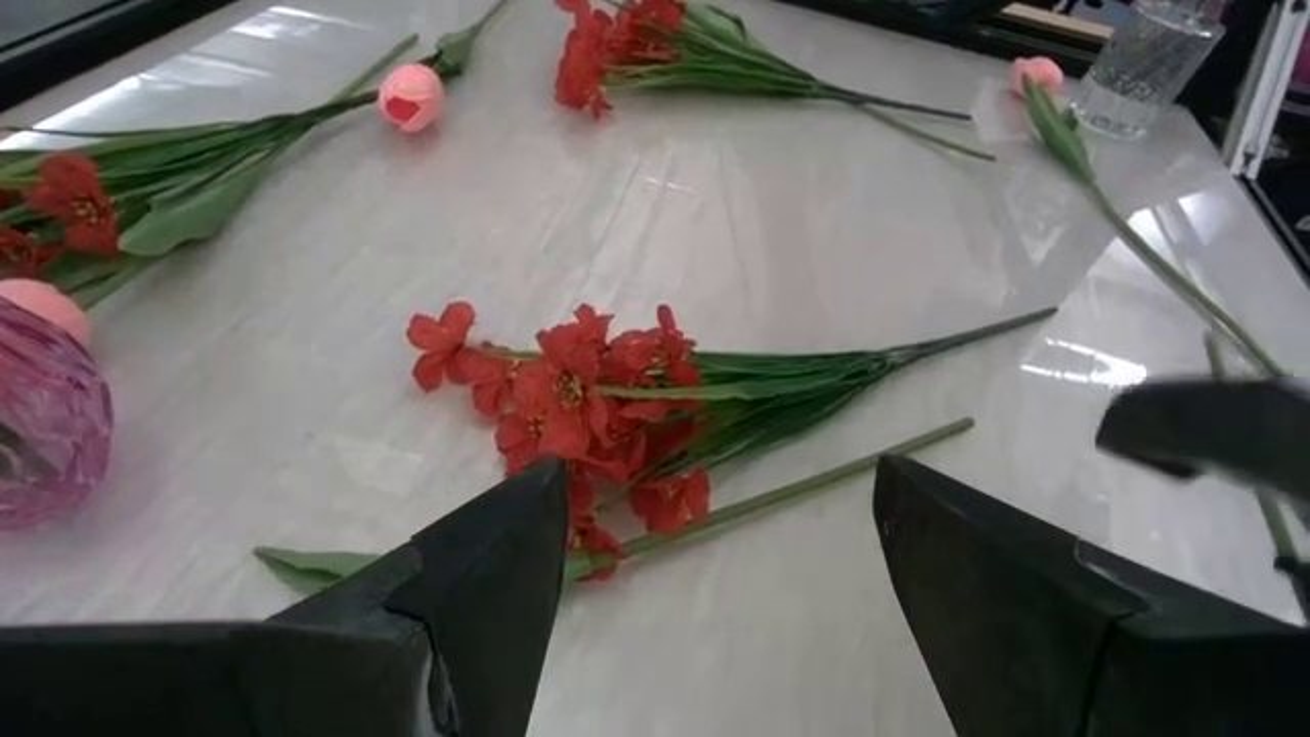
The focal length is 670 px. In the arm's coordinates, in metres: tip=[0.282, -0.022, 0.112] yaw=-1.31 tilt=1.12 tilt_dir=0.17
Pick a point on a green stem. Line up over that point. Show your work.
Green stem: at (584, 564)
Where the gripper would land: (627, 708)
Error right in the picture ≈ -0.017 m
Error up in the picture ≈ 0.039 m
Picture right, in the arm's axes = (cos(yaw), sin(yaw)) = (cos(-1.31), sin(-1.31)) = (0.258, -0.966)
Picture up, in the arm's axes = (-sin(yaw), cos(yaw)) = (0.966, 0.258)
Move = error right * picture right + error up * picture up = -0.017 * (0.258, -0.966) + 0.039 * (0.966, 0.258) = (0.033, 0.026) m
Target = tip + move = (0.282, -0.022) + (0.033, 0.026) = (0.315, 0.004) m
Distance to move = sqrt(0.033^2 + 0.026^2) = 0.042 m
Lined up already (within 0.02 m)? 0.042 >= 0.02, so no
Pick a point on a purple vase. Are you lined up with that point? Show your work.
Purple vase: at (56, 408)
Where the gripper would land: (627, 708)
Error right in the picture ≈ -0.163 m
Error up in the picture ≈ 0.053 m
Picture right, in the arm's axes = (cos(yaw), sin(yaw)) = (cos(-1.31), sin(-1.31)) = (0.258, -0.966)
Picture up, in the arm's axes = (-sin(yaw), cos(yaw)) = (0.966, 0.258)
Move = error right * picture right + error up * picture up = -0.163 * (0.258, -0.966) + 0.053 * (0.966, 0.258) = (0.009, 0.171) m
Target = tip + move = (0.282, -0.022) + (0.009, 0.171) = (0.291, 0.149) m
Distance to move = sqrt(0.009^2 + 0.171^2) = 0.171 m
Lined up (within 0.02 m)? 0.171 >= 0.02, so no
